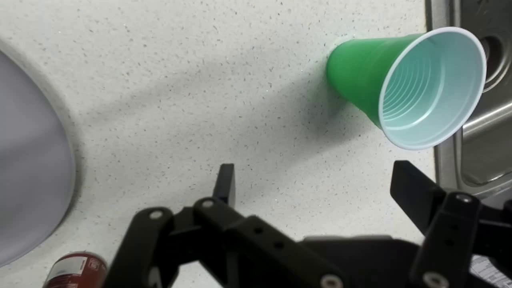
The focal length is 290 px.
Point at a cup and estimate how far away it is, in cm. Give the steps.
Location: (360, 68)
Opposite edges: (402, 36), (417, 149)
Size in pixels = sqrt((417 - 402)^2 + (149 - 36)^2) = 114 px
Actual size: about 8.8 cm
Depth = focal length * actual size / size in pixels = 290 * 8.8 / 114 = 22.4 cm
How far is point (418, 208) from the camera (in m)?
0.134
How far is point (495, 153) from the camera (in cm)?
43.4
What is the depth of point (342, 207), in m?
0.402
